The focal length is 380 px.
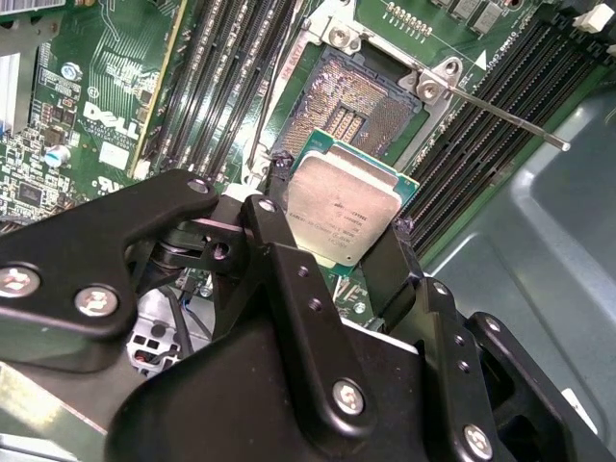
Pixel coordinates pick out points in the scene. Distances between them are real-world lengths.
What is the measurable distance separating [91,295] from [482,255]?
0.185 m

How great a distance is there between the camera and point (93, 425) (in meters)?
0.055

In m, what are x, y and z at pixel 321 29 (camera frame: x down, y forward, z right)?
(-0.083, 0.158, 0.006)

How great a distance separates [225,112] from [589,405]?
0.182 m

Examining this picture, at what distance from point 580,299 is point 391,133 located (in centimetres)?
10.4

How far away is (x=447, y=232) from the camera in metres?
0.215

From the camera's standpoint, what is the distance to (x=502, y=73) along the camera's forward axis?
16.5 cm

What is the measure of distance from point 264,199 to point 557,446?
0.096 metres

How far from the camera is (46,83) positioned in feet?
0.568

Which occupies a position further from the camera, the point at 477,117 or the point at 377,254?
the point at 477,117

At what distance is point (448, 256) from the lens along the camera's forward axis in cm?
22.1

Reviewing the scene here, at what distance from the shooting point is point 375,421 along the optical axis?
0.203 feet

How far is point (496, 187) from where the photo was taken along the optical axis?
20.1cm

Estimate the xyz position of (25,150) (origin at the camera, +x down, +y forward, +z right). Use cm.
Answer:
(-3.9, 19.2, -14.3)

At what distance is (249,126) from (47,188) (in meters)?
0.118

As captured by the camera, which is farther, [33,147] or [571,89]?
[33,147]

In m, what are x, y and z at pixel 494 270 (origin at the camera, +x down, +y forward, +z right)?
(0.021, 0.186, 0.092)

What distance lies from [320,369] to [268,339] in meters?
0.014

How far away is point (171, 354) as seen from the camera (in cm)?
26.9

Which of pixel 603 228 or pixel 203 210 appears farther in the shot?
pixel 603 228

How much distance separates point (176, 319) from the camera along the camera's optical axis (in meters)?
0.221

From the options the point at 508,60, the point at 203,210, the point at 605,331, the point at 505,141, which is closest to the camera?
the point at 203,210

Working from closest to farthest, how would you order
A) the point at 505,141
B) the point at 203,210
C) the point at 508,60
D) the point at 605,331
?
the point at 203,210 < the point at 605,331 < the point at 508,60 < the point at 505,141
